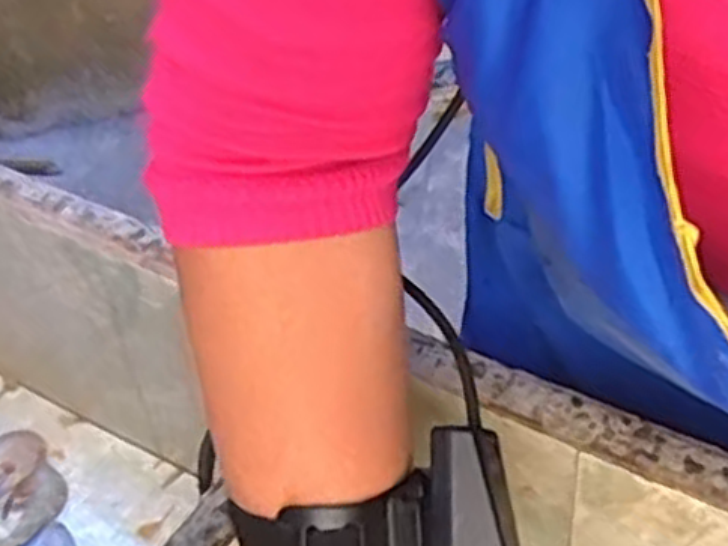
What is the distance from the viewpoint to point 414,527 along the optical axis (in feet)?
1.18

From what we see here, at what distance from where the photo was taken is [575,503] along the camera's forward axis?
0.45 meters

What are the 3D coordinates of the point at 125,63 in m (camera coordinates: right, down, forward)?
(-0.519, -0.456, 2.183)

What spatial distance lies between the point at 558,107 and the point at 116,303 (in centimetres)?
39.7

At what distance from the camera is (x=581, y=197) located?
25.6 centimetres

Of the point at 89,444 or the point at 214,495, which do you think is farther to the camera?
the point at 89,444

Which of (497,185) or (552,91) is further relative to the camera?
(497,185)

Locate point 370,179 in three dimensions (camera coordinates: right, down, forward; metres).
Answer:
(0.002, -0.033, 0.351)

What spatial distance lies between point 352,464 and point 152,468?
0.36 meters

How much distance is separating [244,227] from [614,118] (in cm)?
14.0

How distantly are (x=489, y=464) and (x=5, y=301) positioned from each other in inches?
16.88

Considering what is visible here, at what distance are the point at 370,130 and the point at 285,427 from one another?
0.344 feet

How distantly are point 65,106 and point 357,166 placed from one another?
1.96 meters

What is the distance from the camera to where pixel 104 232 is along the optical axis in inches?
22.28

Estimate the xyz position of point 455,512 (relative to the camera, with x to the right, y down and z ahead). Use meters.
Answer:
(0.033, 0.085, 0.356)

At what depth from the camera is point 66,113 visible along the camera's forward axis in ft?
7.08

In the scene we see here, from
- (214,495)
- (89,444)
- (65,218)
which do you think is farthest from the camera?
(89,444)

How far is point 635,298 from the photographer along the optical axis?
257mm

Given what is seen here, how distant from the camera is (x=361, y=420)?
34.9cm

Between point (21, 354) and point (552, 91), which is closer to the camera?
point (552, 91)

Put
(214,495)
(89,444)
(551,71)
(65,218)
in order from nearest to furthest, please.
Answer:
(551,71) → (214,495) → (65,218) → (89,444)

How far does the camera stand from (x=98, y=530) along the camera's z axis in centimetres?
64.5

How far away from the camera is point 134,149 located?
2.11 metres
